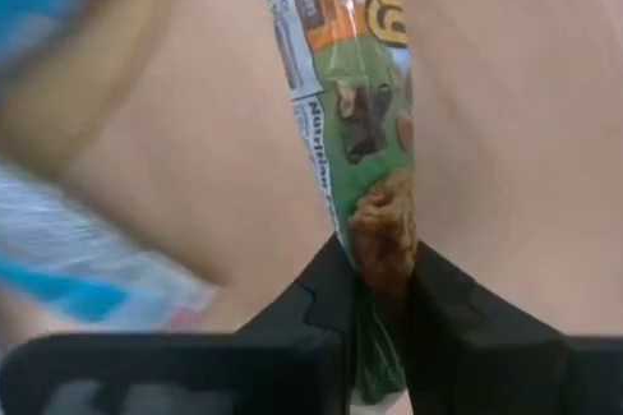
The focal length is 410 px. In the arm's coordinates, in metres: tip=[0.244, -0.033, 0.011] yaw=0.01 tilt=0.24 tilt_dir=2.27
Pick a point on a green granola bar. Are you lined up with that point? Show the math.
Green granola bar: at (354, 107)
Going straight down, the gripper lands at: (371, 254)
Offset right in the picture: about -0.003 m
Offset up in the picture: about 0.038 m
Picture right, in the arm's axes = (cos(yaw), sin(yaw)) = (cos(0.01), sin(0.01)) = (1.000, 0.010)
Picture up, in the arm's axes = (-sin(yaw), cos(yaw)) = (-0.010, 1.000)
Move = offset right * picture right + offset up * picture up = -0.003 * (1.000, 0.010) + 0.038 * (-0.010, 1.000) = (-0.003, 0.038) m
Goal = tip + move = (0.244, -0.033) + (-0.003, 0.038) = (0.241, 0.005) m
Length of the move = sqrt((-0.003)^2 + 0.038^2) = 0.038 m
Lined up (within 0.02 m)? 0.038 >= 0.02, so no
